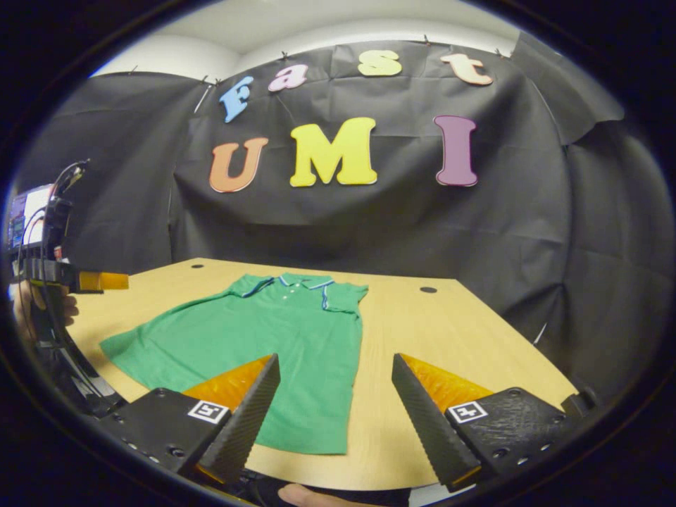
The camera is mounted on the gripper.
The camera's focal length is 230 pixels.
**Question:** Work out how far the shirt at 265,337 is from the camera's viewpoint. Answer in millimeters. Format: JSON
**Answer:** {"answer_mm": 364}

**Question:** Who is nearer to the camera, point 235,265 or point 517,209? Format: JSON
**Answer:** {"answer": "point 517,209"}

**Question:** Would point 515,296 be farther from the viewpoint than point 319,201? Format: JSON
**Answer:** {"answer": false}

**Question:** Could you estimate how far point 289,193 is from the camera? Answer in millimeters. Format: JSON
**Answer:** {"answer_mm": 864}

**Question:** Give me the range from the camera to point 282,154. Answer in millimeters. Format: JSON
**Answer:** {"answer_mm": 862}

**Question:** Point 517,209 to the shirt at 265,337, how far? Answer in millimeters. Format: JSON
**Answer:** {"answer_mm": 856}

**Question:** How far off is point 319,201 from point 282,154? Answer in millimeters. Format: JSON
**Answer:** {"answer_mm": 310}

**Question:** Say how far point 235,265 is from point 289,193. Answer in millimeters. Format: JSON
**Answer:** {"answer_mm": 401}

